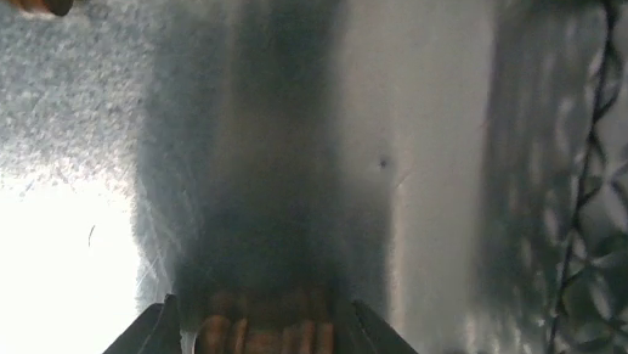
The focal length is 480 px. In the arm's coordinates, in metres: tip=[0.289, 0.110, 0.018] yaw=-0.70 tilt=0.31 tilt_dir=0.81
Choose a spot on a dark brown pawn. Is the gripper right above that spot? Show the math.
Dark brown pawn: pixel (295, 353)
Going straight down, the gripper lands at: (257, 326)
Error right in the picture ≈ 0.008 m
Error up in the picture ≈ -0.003 m
Picture right, in the arm's axes = (cos(yaw), sin(yaw)) = (cos(-0.70), sin(-0.70)) = (0.765, -0.644)
Picture up, in the arm's axes = (-sin(yaw), cos(yaw)) = (0.644, 0.765)
Move = error right * picture right + error up * picture up = 0.008 * (0.765, -0.644) + (-0.003) * (0.644, 0.765) = (0.004, -0.007) m
Goal = tip + move = (0.289, 0.110) + (0.004, -0.007) = (0.293, 0.103) m
Length of the move = sqrt(0.004^2 + (-0.007)^2) = 0.008 m
Lined up (within 0.02 m)? 0.008 < 0.02, so yes
